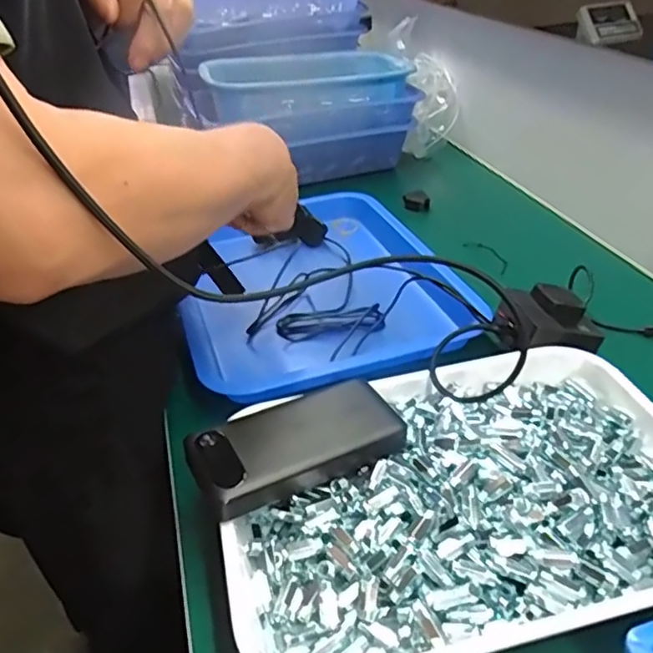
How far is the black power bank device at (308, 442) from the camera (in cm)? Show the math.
Edge pixels: (197, 484), (393, 410)
Actual span ≈ 15.6 cm
Span in the image = √((393 - 197)² + (484 - 410)²) = 210 px
Focal length ≈ 610 px
Distance from the camera = focal length · actual span / span in the image = 610 · 15.6 / 210 = 45.3 cm
